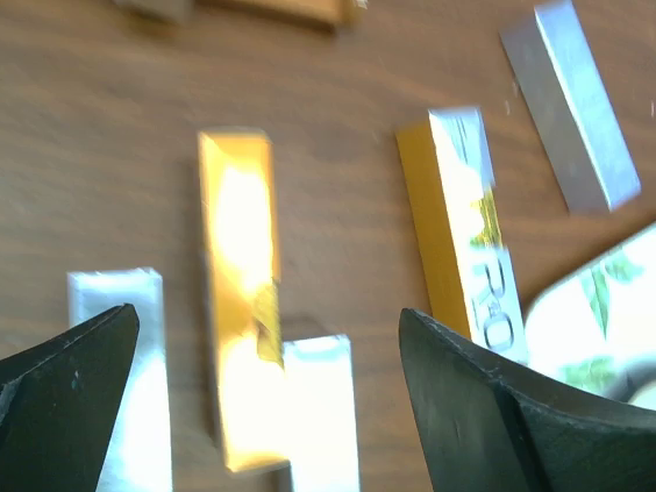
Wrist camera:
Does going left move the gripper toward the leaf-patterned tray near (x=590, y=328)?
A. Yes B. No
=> B
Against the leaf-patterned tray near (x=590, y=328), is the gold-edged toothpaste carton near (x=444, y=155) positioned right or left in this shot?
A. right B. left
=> B
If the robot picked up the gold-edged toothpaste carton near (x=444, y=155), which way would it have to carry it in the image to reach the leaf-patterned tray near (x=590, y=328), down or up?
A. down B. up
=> A
